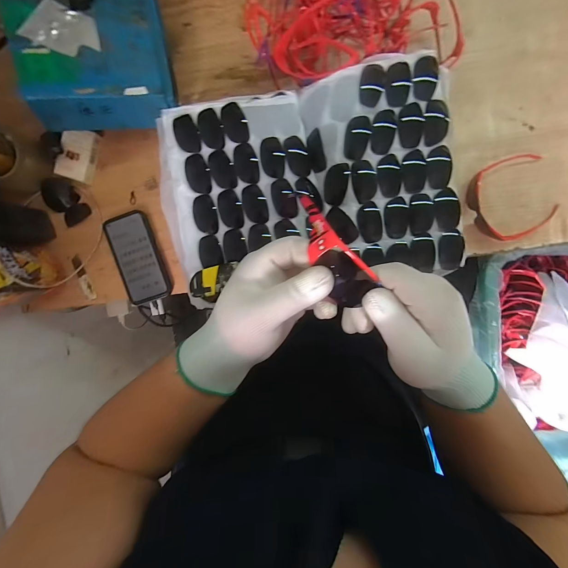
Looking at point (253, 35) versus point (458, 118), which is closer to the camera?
point (253, 35)

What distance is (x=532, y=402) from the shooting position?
0.62 metres

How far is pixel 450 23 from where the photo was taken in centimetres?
42.3

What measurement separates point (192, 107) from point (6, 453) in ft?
2.18

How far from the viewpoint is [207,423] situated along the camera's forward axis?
0.28 metres

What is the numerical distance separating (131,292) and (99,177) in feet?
0.72

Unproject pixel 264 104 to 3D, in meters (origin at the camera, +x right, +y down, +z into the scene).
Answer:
(-0.026, -0.241, 0.368)

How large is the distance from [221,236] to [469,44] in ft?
1.72

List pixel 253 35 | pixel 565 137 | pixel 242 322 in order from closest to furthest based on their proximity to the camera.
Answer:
pixel 242 322 < pixel 253 35 < pixel 565 137

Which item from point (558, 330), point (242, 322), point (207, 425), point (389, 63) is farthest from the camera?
point (558, 330)

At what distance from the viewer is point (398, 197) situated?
38.2 centimetres

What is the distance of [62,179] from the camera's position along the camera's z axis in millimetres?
509

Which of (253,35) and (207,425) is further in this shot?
(253,35)

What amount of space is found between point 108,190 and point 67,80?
0.562 ft

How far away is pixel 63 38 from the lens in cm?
37.2

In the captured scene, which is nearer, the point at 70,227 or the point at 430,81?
the point at 430,81

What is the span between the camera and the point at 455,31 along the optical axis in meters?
0.42

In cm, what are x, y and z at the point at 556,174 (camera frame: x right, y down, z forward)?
(46.2, -18.5, 47.0)

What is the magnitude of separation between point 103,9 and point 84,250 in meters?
0.37

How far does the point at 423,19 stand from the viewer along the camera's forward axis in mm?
442

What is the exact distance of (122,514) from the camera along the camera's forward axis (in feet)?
0.69

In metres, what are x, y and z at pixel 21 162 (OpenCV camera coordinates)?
(-0.444, -0.205, 0.457)

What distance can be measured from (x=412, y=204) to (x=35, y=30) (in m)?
0.57
